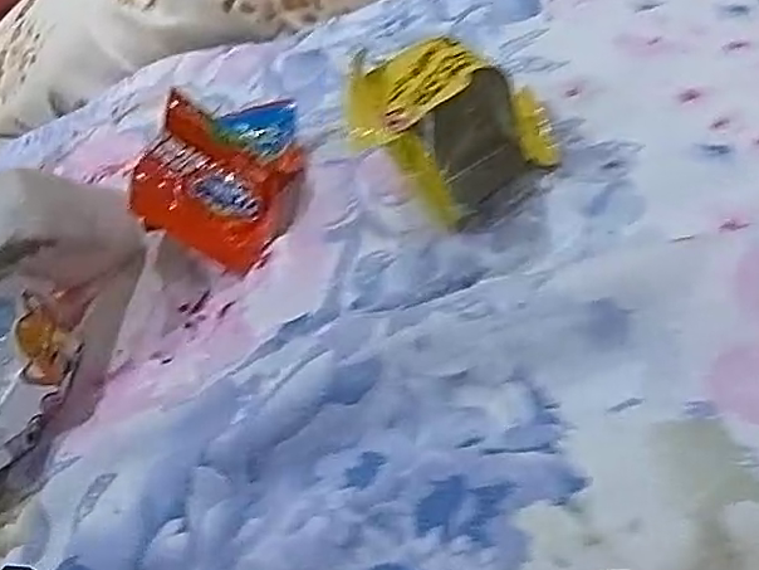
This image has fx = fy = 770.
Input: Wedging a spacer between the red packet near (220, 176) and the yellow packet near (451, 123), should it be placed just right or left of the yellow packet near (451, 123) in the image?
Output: Left
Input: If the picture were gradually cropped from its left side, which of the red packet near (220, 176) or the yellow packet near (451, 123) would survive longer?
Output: The yellow packet
